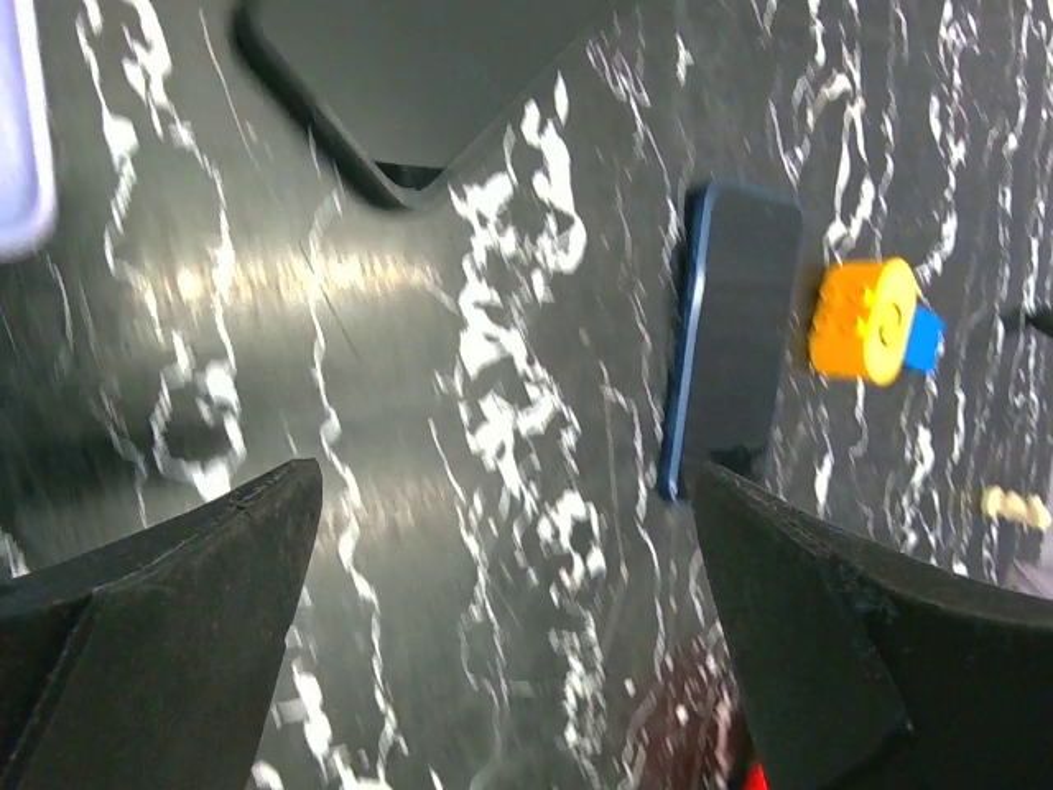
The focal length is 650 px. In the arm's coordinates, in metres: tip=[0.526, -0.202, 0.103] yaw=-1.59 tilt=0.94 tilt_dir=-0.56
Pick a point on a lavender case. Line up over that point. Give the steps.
Lavender case: pixel (27, 171)
Spot straight below the gripper: (371, 433)
Offset right in the picture ≈ -0.088 m
Offset up in the picture ≈ 0.070 m
Picture right, in the arm's axes = (cos(yaw), sin(yaw)) = (cos(-1.59), sin(-1.59)) = (-0.019, -1.000)
Picture up, in the arm's axes = (-sin(yaw), cos(yaw)) = (1.000, -0.019)
Move = offset right * picture right + offset up * picture up = -0.088 * (-0.019, -1.000) + 0.070 * (1.000, -0.019) = (0.072, 0.087) m
Goal = tip + move = (0.526, -0.202) + (0.072, 0.087) = (0.598, -0.115) m
Length of the move = sqrt(0.072^2 + 0.087^2) = 0.113 m
Already lined up (within 0.02 m)? 0.113 >= 0.02, so no
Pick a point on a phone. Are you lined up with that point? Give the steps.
Phone: pixel (744, 231)
Spot straight below the gripper: (371, 433)
Offset right in the picture ≈ 0.174 m
Offset up in the picture ≈ 0.079 m
Picture right, in the arm's axes = (cos(yaw), sin(yaw)) = (cos(-1.59), sin(-1.59)) = (-0.019, -1.000)
Picture up, in the arm's axes = (-sin(yaw), cos(yaw)) = (1.000, -0.019)
Move = offset right * picture right + offset up * picture up = 0.174 * (-0.019, -1.000) + 0.079 * (1.000, -0.019) = (0.076, -0.176) m
Goal = tip + move = (0.526, -0.202) + (0.076, -0.176) = (0.602, -0.378) m
Length of the move = sqrt(0.076^2 + (-0.176)^2) = 0.192 m
Lined up (within 0.02 m)? 0.192 >= 0.02, so no
